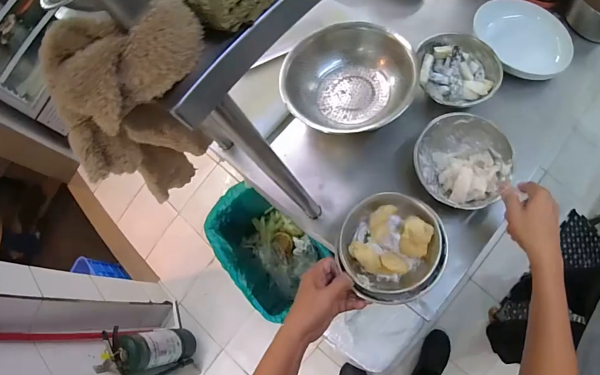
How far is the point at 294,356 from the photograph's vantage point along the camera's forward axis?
47.3cm

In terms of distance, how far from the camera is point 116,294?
1.262 meters

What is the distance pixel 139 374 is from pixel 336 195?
3.245 ft

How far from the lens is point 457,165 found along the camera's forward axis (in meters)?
0.586

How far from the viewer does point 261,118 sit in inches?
29.44

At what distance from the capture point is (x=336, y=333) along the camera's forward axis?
103.2 centimetres

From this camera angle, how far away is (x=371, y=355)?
0.957 m

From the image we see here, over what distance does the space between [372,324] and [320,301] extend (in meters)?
0.583

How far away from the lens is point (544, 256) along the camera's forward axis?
15.50 inches

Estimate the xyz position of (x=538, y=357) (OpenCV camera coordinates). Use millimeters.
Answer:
(288, 201, 349)

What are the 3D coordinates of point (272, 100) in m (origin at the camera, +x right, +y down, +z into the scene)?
(-0.061, -0.181, 0.759)

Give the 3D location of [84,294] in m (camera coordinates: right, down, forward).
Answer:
(-0.782, 0.335, 1.121)

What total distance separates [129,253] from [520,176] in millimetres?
1745

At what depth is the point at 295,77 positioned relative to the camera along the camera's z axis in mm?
676

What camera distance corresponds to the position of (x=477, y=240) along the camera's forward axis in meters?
0.603
